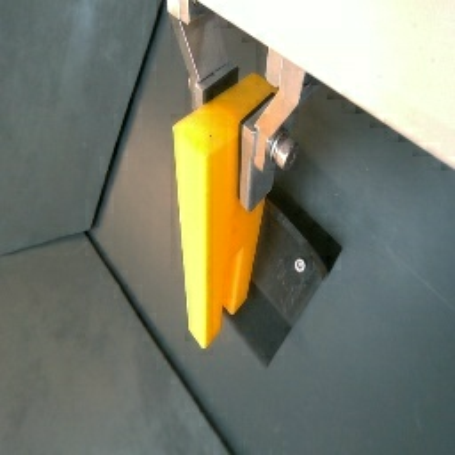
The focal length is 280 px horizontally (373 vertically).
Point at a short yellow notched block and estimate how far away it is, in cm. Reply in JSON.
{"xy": [219, 235], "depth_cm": 15.7}
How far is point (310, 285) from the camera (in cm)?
26.7
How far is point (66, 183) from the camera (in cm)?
39.2
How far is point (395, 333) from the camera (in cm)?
24.1
